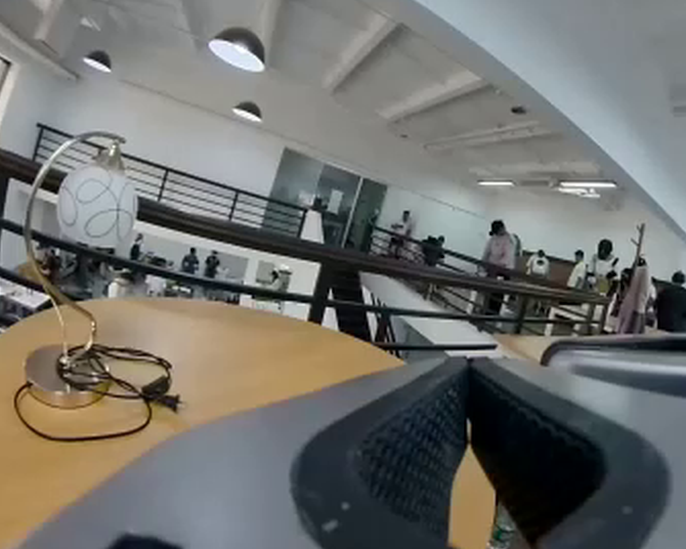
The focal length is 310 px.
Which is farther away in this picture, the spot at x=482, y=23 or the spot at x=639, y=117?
Between the spot at x=482, y=23 and the spot at x=639, y=117, the more distant from the lens is the spot at x=639, y=117.
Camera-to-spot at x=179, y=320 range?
The distance between the lens and the spot at x=179, y=320 is 0.88 m.
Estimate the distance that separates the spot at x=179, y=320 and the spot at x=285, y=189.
Measured point to point, the spot at x=179, y=320 and the spot at x=285, y=189 are 6.06 m apart.
